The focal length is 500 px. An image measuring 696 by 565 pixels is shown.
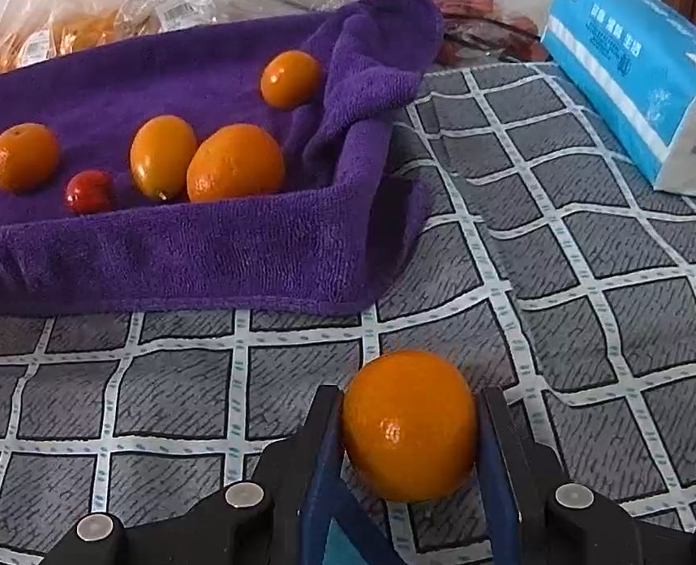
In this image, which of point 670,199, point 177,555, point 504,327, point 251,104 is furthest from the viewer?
point 251,104

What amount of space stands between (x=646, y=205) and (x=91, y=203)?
0.240 meters

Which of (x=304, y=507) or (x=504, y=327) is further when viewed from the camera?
(x=504, y=327)

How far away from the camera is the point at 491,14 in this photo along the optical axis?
31.7 centimetres

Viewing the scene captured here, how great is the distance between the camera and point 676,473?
11.0cm

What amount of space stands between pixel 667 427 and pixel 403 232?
0.110 metres

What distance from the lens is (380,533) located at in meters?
0.114

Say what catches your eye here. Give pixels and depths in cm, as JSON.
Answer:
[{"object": "mandarin", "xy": [408, 424], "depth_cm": 10.2}, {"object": "checked bedspread", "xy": [683, 338], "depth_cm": 14.0}, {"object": "blue tissue pack", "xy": [643, 87], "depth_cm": 18.8}]

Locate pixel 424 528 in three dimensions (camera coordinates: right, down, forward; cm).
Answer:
(1.8, 6.2, 11.4)

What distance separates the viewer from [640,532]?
66 mm

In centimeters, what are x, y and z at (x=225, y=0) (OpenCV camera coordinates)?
(-9.7, -20.7, 32.2)

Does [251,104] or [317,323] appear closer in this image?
[317,323]

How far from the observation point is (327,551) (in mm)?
112

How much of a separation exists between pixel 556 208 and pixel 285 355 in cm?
11.8

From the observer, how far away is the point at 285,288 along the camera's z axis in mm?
162

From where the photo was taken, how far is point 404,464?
10.1cm

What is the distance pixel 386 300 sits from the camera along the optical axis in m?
0.167

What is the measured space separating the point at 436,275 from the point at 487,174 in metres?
0.076
